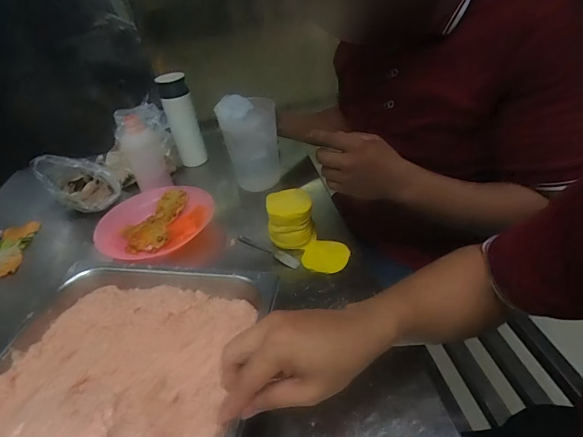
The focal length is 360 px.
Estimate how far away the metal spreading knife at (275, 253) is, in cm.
61.7
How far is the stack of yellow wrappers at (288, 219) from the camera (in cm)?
62.3
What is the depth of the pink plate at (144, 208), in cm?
69.3
